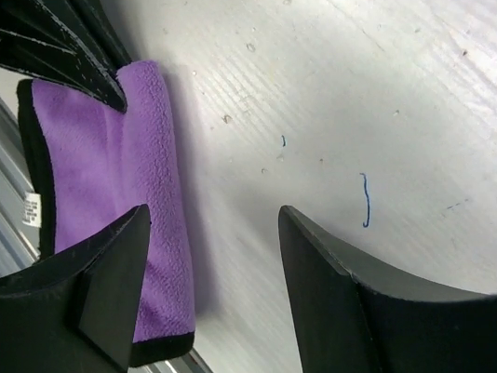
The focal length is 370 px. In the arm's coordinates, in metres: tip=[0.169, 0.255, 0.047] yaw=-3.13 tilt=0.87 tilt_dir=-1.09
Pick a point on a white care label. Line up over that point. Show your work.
White care label: pixel (33, 204)
Spot straight below the gripper: (251, 197)
Gap right in the image ~ -0.148 m
Gap up in the image ~ -0.015 m
Image right, in the arm's axes = (cos(yaw), sin(yaw)) = (cos(-3.13), sin(-3.13)) = (-1.000, -0.012)
Image up, in the arm's axes = (-sin(yaw), cos(yaw)) = (0.012, -1.000)
Move = gap right * image right + gap up * image up = -0.148 * (-1.000, -0.012) + (-0.015) * (0.012, -1.000) = (0.148, 0.017) m
Goal = tip + move = (0.169, 0.255) + (0.148, 0.017) = (0.317, 0.272) m
Length of the move = sqrt(0.148**2 + 0.017**2) = 0.149 m
Already lined up (within 0.02 m)? 0.149 >= 0.02, so no
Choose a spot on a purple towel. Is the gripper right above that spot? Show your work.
Purple towel: pixel (100, 162)
Spot straight below the gripper: (251, 197)
Gap right in the image ~ -0.086 m
Gap up in the image ~ 0.015 m
Image right, in the arm's axes = (cos(yaw), sin(yaw)) = (cos(-3.13), sin(-3.13)) = (-1.000, -0.012)
Image up, in the arm's axes = (-sin(yaw), cos(yaw)) = (0.012, -1.000)
Move = gap right * image right + gap up * image up = -0.086 * (-1.000, -0.012) + 0.015 * (0.012, -1.000) = (0.086, -0.014) m
Goal = tip + move = (0.169, 0.255) + (0.086, -0.014) = (0.255, 0.241) m
Length of the move = sqrt(0.086**2 + (-0.014)**2) = 0.087 m
Lined up (within 0.02 m)? 0.087 >= 0.02, so no
